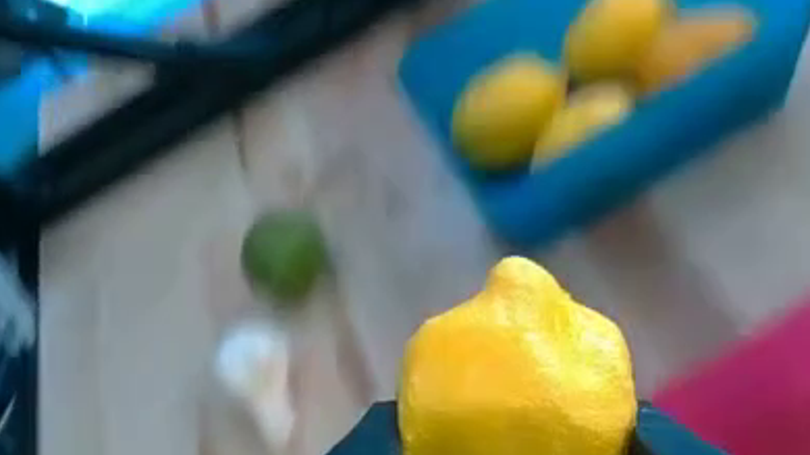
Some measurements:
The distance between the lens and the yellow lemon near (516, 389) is 9.2 cm.
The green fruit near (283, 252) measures 4.7 cm across.
